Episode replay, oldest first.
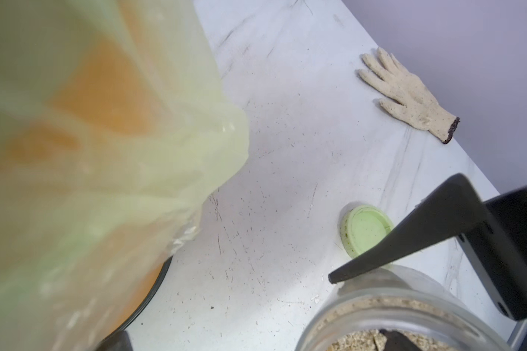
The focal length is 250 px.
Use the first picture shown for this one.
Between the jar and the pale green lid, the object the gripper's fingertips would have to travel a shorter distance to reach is the jar.
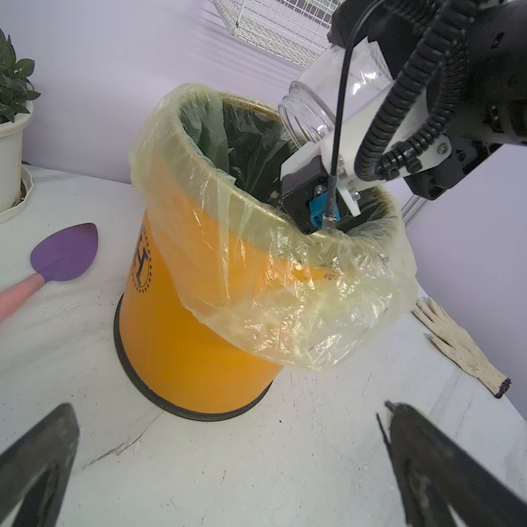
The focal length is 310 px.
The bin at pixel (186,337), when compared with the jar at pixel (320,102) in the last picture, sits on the left.
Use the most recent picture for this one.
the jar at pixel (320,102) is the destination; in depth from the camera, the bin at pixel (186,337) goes closer
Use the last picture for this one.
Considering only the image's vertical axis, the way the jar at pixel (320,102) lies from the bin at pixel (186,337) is up.
